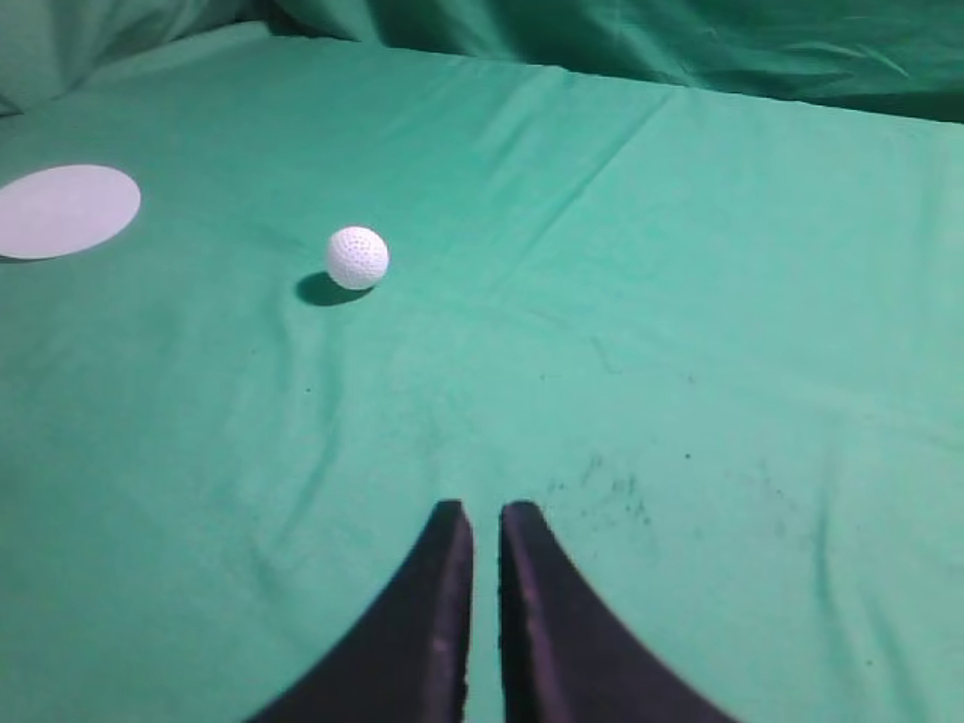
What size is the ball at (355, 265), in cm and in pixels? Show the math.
Real size ≈ 4.0 cm
Edge pixels: (351, 290), (363, 228)
Apparent size = √((363 − 351)² + (290 − 228)²) = 63 px
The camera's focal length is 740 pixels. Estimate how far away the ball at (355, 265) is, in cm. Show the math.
Distance from the camera = focal length × real size ÷ apparent size = 740 × 4.0 ÷ 63 = 47.0 cm
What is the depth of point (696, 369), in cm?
40.1
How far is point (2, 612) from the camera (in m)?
0.32
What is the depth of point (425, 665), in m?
0.07
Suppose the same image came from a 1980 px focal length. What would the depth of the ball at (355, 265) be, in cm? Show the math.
Distance from the camera = focal length × real size ÷ apparent size = 1980 × 4.0 ÷ 63 = 125.7 cm
